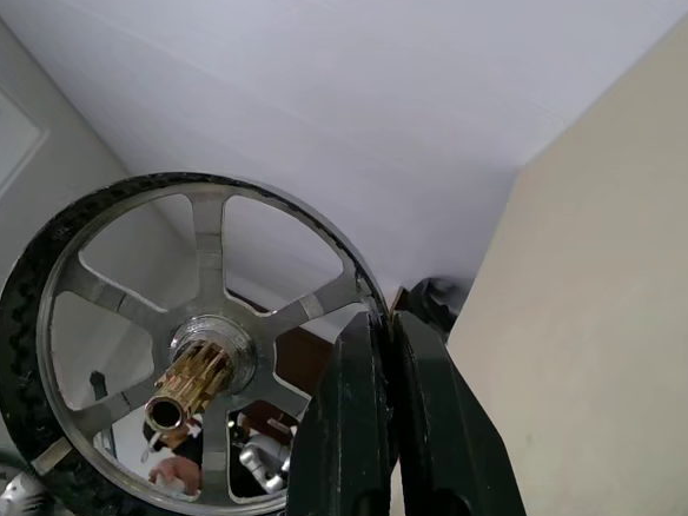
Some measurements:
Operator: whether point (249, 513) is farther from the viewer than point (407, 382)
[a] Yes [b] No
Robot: [a]
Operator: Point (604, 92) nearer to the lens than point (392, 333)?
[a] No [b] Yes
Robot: [a]
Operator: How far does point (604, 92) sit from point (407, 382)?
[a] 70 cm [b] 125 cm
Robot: [a]
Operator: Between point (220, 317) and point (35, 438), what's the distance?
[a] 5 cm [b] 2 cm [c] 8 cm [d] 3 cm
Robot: [a]
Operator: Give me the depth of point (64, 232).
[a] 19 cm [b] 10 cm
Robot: [b]
